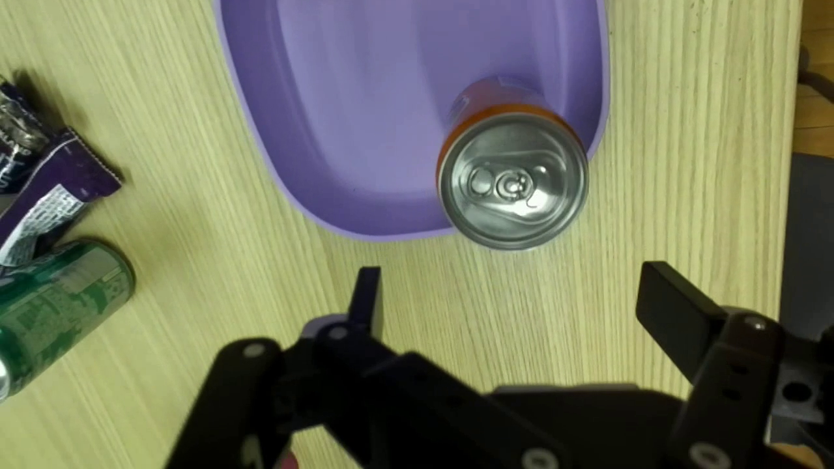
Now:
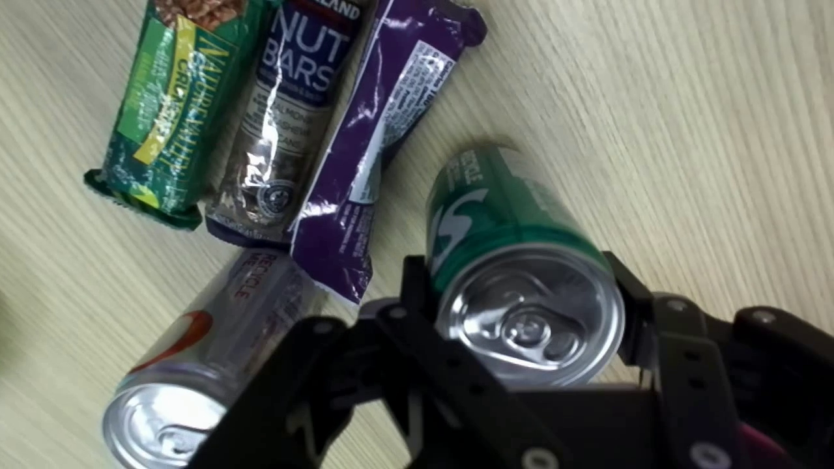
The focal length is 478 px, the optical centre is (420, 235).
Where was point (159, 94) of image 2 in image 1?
out of view
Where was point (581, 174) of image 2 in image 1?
[183, 291]
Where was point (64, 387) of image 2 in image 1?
out of view
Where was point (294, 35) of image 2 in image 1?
out of view
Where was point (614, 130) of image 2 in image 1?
[204, 272]
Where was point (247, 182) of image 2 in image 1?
out of view
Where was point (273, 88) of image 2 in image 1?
out of view
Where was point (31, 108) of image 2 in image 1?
out of view
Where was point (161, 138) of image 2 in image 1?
out of view
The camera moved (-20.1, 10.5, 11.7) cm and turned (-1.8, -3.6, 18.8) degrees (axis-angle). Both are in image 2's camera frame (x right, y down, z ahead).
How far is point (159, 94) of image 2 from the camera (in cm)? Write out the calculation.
In image 1: out of view, so can't triangulate
Estimated depth: about 19.3 cm
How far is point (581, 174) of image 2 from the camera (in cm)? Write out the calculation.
In image 1: (183, 291)
Lens distortion: small
With the camera's turn undone = (183, 291) rotated by (1.8, 3.6, -18.8) degrees = (247, 341)
Disparity in x = 247 - 581 = -334 px
Pixels from centre = 247 - 420 = -173 px
Depth = (focal length * move right - pixels from centre * move ahead) / disparity = (478 * (-20.1) - (-173) * 11.7) / (-334) = (-9607.8 - (-2024.1)) / (-334) = -7583.7 / (-334) = 22.7 cm
